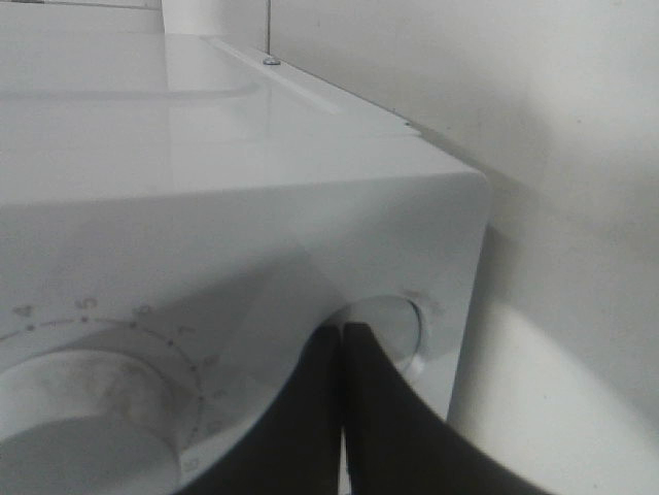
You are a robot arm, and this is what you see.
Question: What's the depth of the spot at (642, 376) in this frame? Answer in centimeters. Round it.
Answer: 11 centimeters, roughly.

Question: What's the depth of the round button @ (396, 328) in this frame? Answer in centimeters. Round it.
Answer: 12 centimeters, roughly.

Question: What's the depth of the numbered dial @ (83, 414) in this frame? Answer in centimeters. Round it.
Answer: 8 centimeters, roughly.

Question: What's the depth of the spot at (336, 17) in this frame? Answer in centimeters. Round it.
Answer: 24 centimeters, roughly.

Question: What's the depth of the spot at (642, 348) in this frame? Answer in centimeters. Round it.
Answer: 11 centimeters, roughly.

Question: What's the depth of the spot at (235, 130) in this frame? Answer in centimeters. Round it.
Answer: 13 centimeters, roughly.

